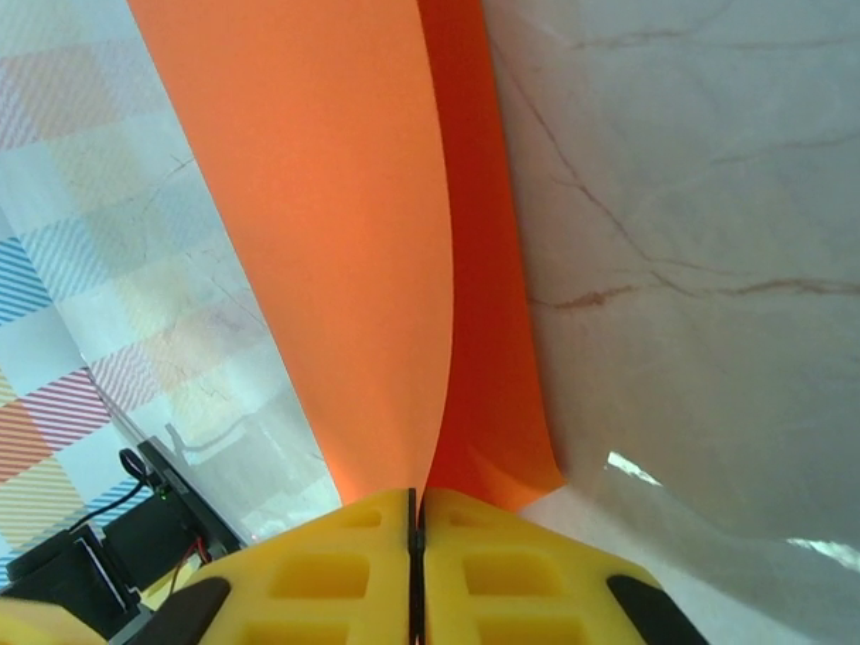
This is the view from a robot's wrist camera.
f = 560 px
Along the approach direction, how far is the orange paper sheet near <309, 75> past the fingertips, in centimeters?
3.1 cm
Identify whether the end effector should move up or down in the wrist image to point at the orange paper sheet near <309, 75>.
Up
If the gripper were to line up with the orange paper sheet near <309, 75>, would it shift left or right?
Left
